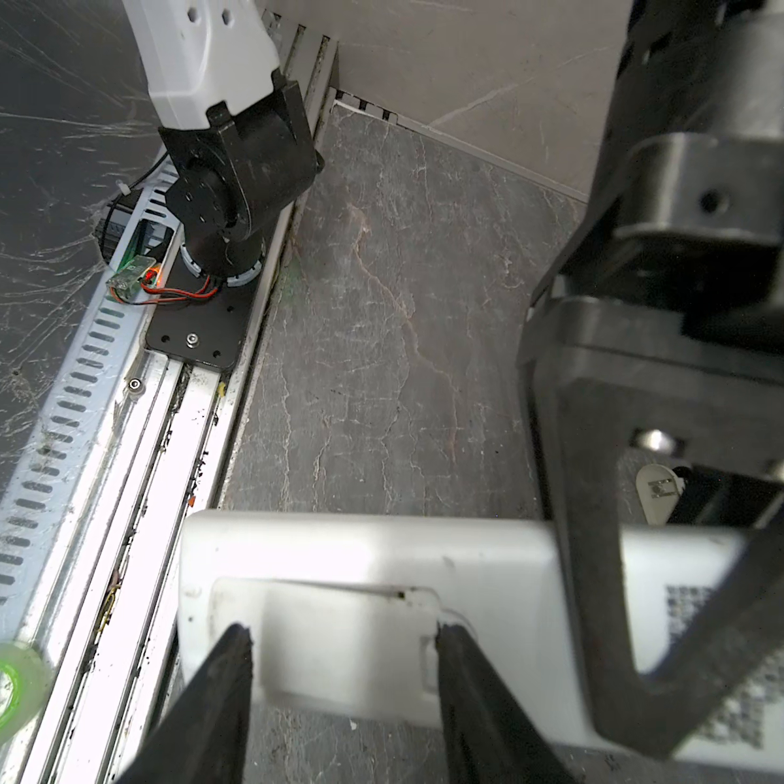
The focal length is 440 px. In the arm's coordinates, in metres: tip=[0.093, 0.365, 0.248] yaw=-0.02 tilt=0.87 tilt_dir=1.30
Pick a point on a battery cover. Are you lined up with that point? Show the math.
Battery cover: at (336, 608)
Spot straight below the gripper: (323, 635)
Offset right in the picture ≈ 0.003 m
Offset up in the picture ≈ 0.005 m
Picture right, in the arm's axes = (cos(yaw), sin(yaw)) = (cos(-0.02), sin(-0.02)) = (1.000, -0.020)
Picture up, in the arm's axes = (-sin(yaw), cos(yaw)) = (0.020, 1.000)
Move = offset right * picture right + offset up * picture up = 0.003 * (1.000, -0.020) + 0.005 * (0.020, 1.000) = (0.003, 0.005) m
New position = tip + move = (0.093, 0.365) + (0.003, 0.005) = (0.096, 0.370) m
Length of the move = sqrt(0.003^2 + 0.005^2) = 0.006 m
Lined up (within 0.02 m)? 0.006 < 0.02, so yes
